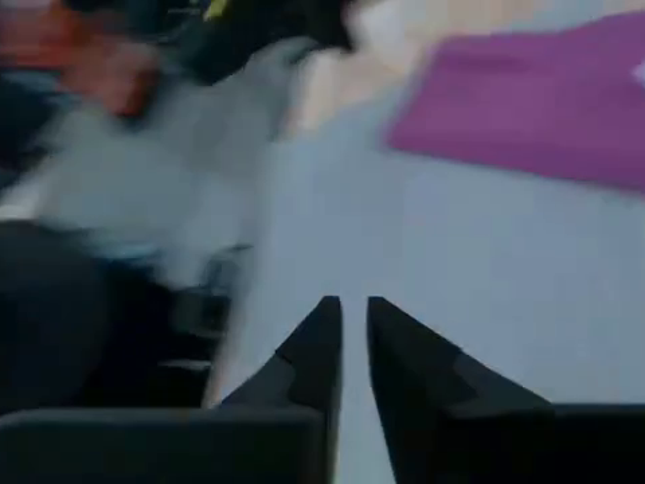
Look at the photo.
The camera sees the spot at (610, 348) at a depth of 9 in.
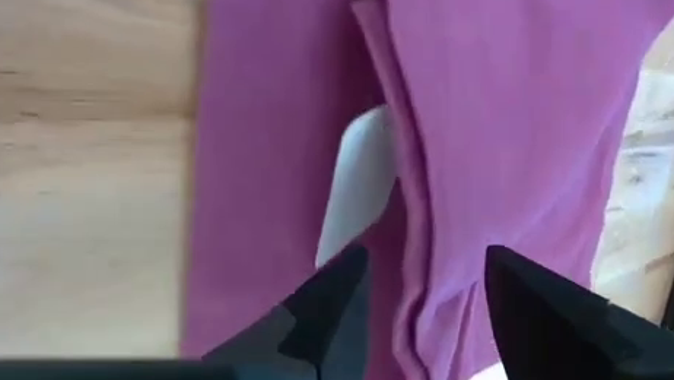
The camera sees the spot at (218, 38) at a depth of 5 in.
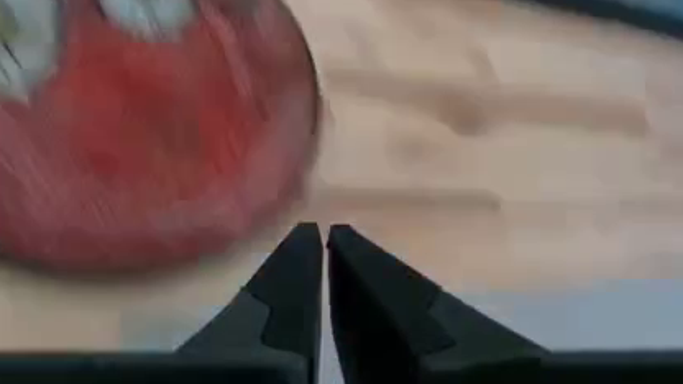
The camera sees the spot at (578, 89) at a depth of 20 in.
